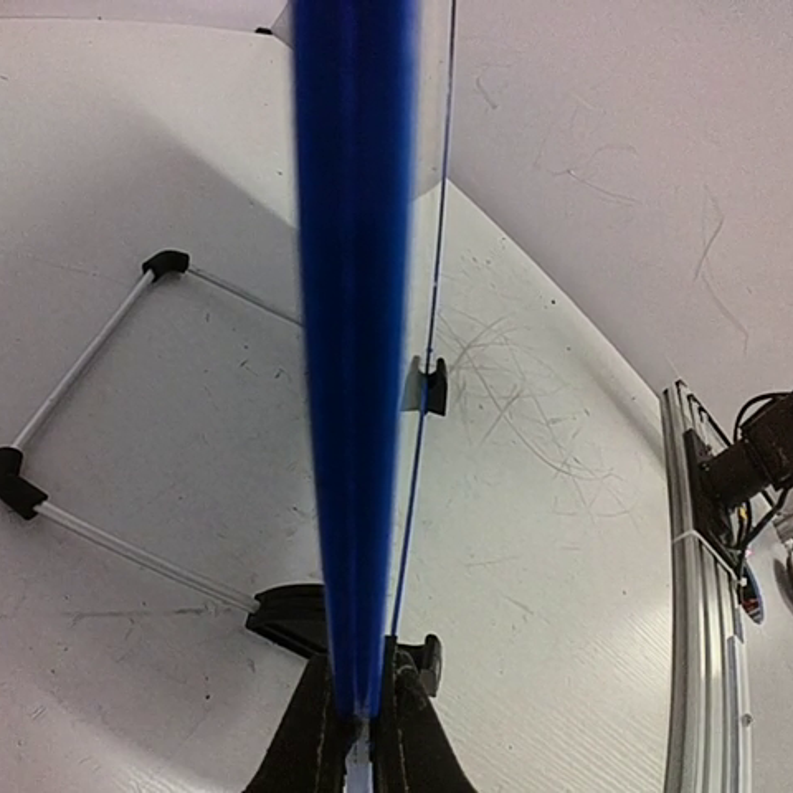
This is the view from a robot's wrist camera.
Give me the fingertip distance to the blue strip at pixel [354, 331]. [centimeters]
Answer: 7.7 centimeters from the fingertips.
